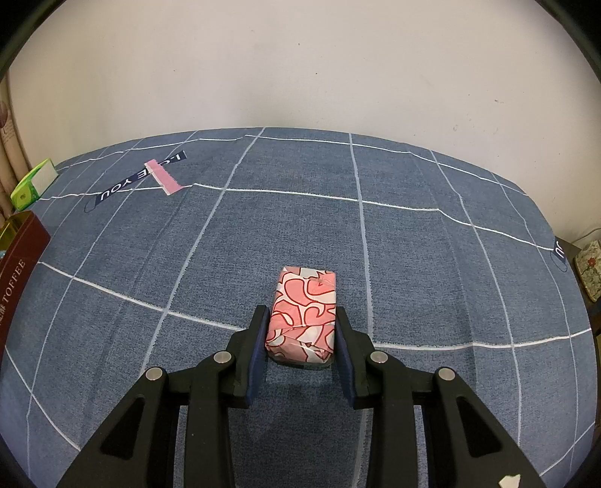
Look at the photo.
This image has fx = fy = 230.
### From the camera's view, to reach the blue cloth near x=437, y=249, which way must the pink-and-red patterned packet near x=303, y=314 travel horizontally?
Right.

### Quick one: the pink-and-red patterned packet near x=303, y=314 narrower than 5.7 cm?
Yes.

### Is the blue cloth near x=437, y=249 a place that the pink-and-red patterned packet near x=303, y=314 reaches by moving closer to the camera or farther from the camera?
Farther.

